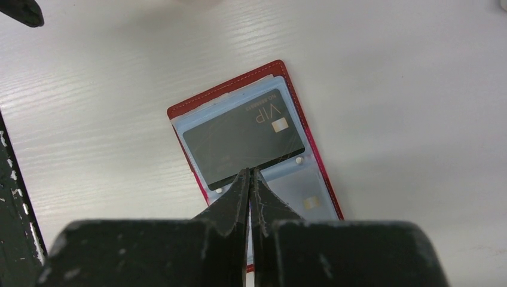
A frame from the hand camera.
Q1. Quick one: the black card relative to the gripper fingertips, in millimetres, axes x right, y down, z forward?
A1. [-7, -17, 59]

